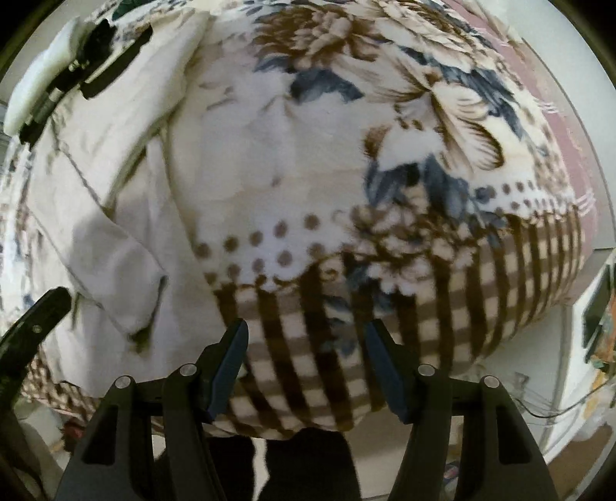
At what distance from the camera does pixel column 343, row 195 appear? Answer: 13.3 centimetres
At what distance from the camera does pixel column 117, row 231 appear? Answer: 14.3 centimetres
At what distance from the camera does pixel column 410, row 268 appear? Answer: 12.5 centimetres
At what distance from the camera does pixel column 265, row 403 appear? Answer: 13.0 centimetres
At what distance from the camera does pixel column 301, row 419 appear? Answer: 13.0 centimetres
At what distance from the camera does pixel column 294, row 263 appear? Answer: 13.2 centimetres
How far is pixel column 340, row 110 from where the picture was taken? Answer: 14.0 centimetres
